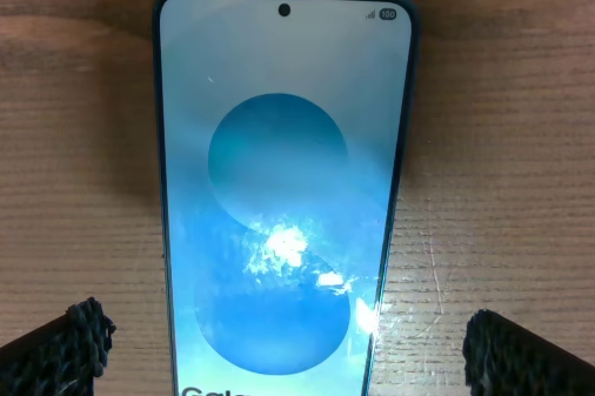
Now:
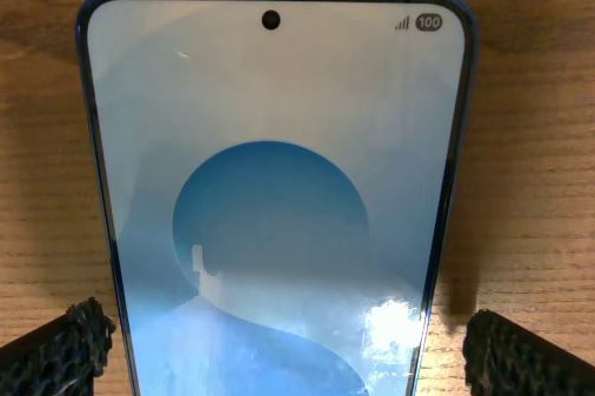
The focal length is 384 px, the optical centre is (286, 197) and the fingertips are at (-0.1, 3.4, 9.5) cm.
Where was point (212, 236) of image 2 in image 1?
[236, 165]
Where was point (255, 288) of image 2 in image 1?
[265, 205]
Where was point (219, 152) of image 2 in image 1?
[246, 100]
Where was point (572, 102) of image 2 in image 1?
[490, 75]
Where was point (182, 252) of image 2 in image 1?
[214, 177]
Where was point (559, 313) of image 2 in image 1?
[490, 237]
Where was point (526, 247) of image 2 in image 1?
[463, 183]
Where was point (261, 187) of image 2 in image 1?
[273, 128]
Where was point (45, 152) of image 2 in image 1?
[116, 102]
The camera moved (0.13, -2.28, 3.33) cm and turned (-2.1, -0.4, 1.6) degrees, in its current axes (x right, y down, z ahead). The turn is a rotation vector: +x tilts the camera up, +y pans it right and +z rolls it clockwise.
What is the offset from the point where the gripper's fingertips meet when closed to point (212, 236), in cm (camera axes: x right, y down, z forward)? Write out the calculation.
In image 1: (236, 165)
Lens distortion: small
Corrected for the turn = (236, 165) rotated by (2.1, 0.4, -1.6) degrees = (237, 152)
Parallax in y = 152 - 236 = -84 px
Pixels from centre = 152 - 197 = -45 px
Depth = (focal length × move down - pixels from centre × move ahead) / parallax = (384 × (-2.28) - (-45) × 3.33) / (-84) = (-875.52 - (-149.85)) / (-84) = -725.67 / (-84) = 8.6 cm
Right of the camera = (x - centre x) × depth / focal length = (212 - 286) × 8.6 / 384 = -1.7 cm
Down from the camera = (y - centre y) × depth / focal length = (236 - 197) × 8.6 / 384 = 0.9 cm
Offset = (right, down, depth) - fingertips = (-1.7, 0.9, 8.6) - (-0.1, 3.4, 9.5) = (-1.6, -2.5, -0.9) cm
Would the fingertips close on that exact spot? no
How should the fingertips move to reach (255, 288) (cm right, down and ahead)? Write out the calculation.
In image 1: (265, 205)
Lens distortion: small
Corrected for the turn = (265, 205) rotated by (2.1, 0.4, -1.6) degrees = (268, 191)
Parallax in y = 191 - 288 = -97 px
Pixels from centre = 191 - 197 = -6 px
Depth = (focal length × move down - pixels from centre × move ahead) / parallax = (384 × (-2.28) - (-6) × 3.33) / (-97) = (-875.52 - (-19.98)) / (-97) = -855.54 / (-97) = 8.8 cm
Right of the camera = (x - centre x) × depth / focal length = (255 - 286) × 8.8 / 384 = -0.7 cm
Down from the camera = (y - centre y) × depth / focal length = (288 - 197) × 8.8 / 384 = 2.1 cm
Offset = (right, down, depth) - fingertips = (-0.7, 2.1, 8.8) - (-0.1, 3.4, 9.5) = (-0.6, -1.3, -0.7) cm
Would the fingertips close on that exact spot? maybe
